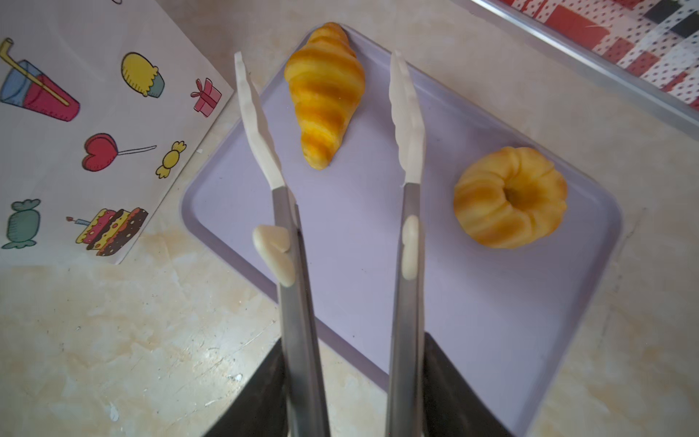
Determine whether the croissant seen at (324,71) is down or up from the lavender tray seen at (506,301) in the image. up
Which way should the gripper move sideways to get away from the croissant, left or right? right
Do your fingertips sit left of the lavender tray seen at (506,301)? yes
